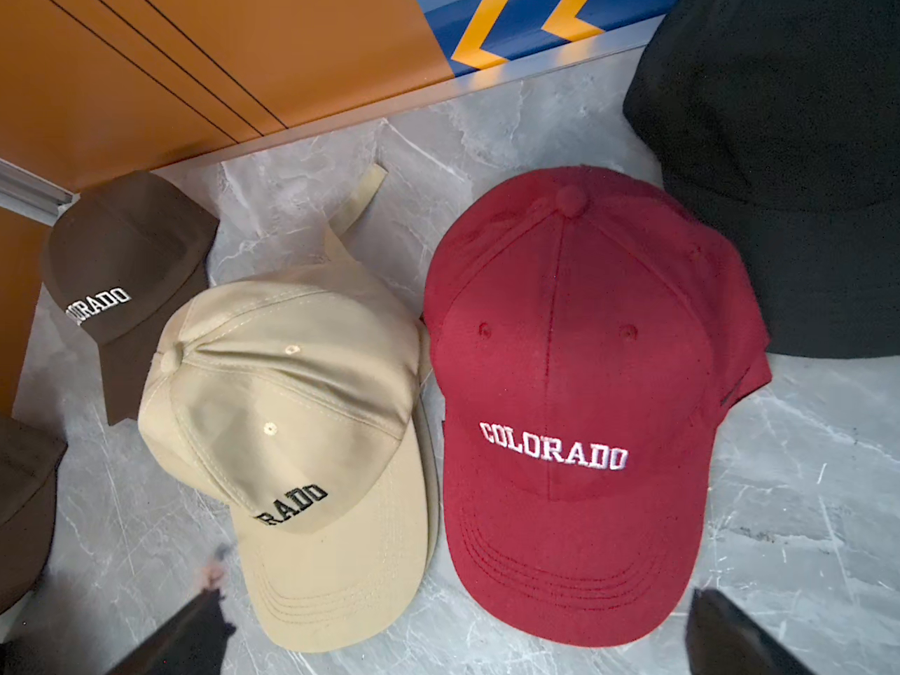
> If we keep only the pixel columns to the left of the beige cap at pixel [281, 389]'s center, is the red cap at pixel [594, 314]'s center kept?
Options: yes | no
no
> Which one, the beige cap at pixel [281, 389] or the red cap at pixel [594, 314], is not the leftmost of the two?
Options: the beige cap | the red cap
the red cap
